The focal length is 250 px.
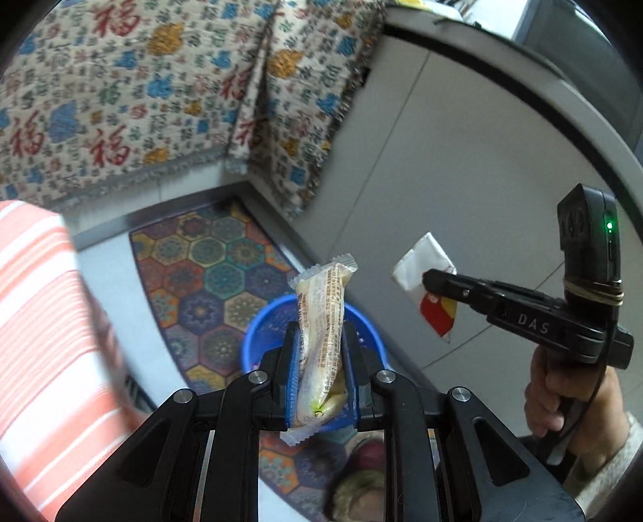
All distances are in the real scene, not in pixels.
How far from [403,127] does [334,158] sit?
0.196 metres

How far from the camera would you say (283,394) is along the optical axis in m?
0.071

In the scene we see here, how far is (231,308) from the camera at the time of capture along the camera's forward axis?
2.045 ft

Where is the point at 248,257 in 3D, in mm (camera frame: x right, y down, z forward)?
(-204, -34, 736)

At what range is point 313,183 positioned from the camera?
608 millimetres

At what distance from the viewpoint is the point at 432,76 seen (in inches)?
12.47

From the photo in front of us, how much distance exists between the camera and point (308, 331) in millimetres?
114

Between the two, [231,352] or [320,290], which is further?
[231,352]

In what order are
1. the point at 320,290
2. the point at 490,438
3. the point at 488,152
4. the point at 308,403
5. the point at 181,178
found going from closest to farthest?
1. the point at 490,438
2. the point at 308,403
3. the point at 320,290
4. the point at 488,152
5. the point at 181,178

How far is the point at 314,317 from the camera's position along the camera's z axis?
0.380 ft

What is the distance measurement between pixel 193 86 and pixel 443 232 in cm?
66.9

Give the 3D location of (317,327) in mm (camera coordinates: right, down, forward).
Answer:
(0, 26, 112)

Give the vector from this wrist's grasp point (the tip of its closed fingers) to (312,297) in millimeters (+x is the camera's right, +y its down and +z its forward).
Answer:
(-2, -21, -8)

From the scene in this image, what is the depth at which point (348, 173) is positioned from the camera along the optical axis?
54.5 centimetres

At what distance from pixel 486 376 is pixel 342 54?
0.741 m

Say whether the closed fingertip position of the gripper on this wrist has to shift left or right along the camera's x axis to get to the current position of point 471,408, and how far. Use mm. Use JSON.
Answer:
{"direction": "right", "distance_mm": 46}

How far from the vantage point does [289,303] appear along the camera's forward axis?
0.455 m

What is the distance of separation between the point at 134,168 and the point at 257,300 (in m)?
0.499

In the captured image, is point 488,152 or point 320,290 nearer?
point 320,290

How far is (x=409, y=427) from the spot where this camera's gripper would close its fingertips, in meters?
0.081

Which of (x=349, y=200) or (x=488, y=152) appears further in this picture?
(x=349, y=200)

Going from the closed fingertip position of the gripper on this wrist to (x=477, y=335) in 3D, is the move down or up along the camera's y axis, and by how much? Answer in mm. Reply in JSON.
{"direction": "down", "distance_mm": 96}

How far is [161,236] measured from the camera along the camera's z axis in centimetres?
69.7

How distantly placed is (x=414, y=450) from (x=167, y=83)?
712mm

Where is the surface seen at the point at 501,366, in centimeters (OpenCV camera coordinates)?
(36.8, 19.6, 37.5)

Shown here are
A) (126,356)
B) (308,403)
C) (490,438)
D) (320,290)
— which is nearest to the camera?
(490,438)

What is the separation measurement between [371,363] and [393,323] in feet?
1.698
